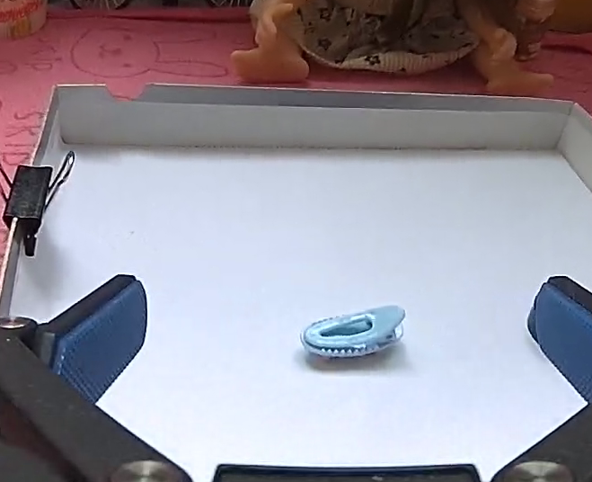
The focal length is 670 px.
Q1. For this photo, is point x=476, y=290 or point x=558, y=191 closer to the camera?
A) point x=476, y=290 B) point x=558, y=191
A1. A) point x=476, y=290

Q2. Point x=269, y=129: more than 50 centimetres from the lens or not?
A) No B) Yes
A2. A) No

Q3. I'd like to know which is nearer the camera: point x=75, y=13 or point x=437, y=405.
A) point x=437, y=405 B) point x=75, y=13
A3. A) point x=437, y=405

